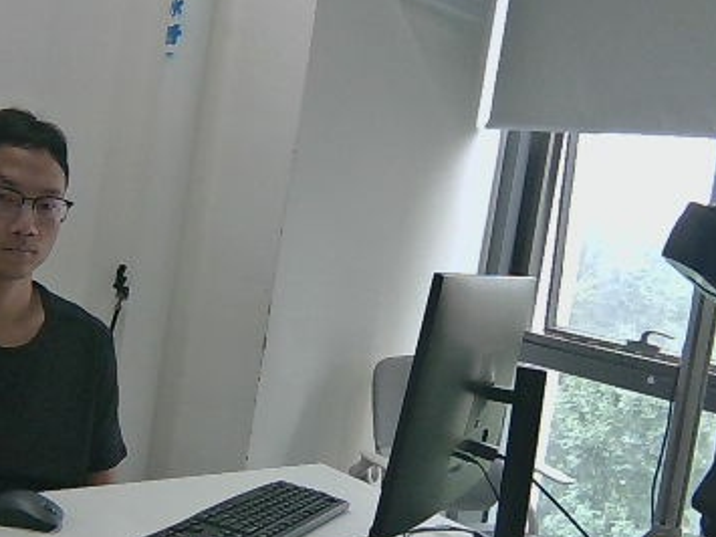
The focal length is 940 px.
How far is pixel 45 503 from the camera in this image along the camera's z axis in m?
1.335

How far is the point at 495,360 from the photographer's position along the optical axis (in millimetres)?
1334

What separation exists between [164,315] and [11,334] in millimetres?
1331

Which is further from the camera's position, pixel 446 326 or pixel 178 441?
pixel 178 441

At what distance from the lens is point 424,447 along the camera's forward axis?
113.8 cm

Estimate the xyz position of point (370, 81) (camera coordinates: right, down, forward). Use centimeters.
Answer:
(3.4, -53.7, 271.1)

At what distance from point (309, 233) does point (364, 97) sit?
1.411 feet

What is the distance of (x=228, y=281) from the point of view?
8.693ft

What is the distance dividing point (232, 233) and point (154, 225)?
285mm

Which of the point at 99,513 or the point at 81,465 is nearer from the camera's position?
the point at 99,513

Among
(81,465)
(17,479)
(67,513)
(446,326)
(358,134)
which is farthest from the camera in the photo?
(358,134)

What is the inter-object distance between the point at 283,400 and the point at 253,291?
0.324m

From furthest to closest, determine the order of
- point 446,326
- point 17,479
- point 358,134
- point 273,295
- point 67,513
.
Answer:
point 358,134 → point 273,295 → point 17,479 → point 67,513 → point 446,326

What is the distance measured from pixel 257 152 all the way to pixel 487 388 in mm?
1441

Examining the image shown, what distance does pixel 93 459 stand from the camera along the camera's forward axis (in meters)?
1.621

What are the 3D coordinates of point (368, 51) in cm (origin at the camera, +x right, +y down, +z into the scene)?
(2.8, -61.8, 268.3)

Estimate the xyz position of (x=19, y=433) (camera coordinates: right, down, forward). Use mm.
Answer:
(-543, 264, 1482)

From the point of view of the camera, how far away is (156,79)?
2.797 m

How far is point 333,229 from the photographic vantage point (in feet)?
8.832

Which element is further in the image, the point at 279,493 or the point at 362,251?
the point at 362,251

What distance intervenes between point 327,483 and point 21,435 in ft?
1.895

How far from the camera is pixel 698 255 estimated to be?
52.7cm

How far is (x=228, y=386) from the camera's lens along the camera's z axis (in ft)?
8.628
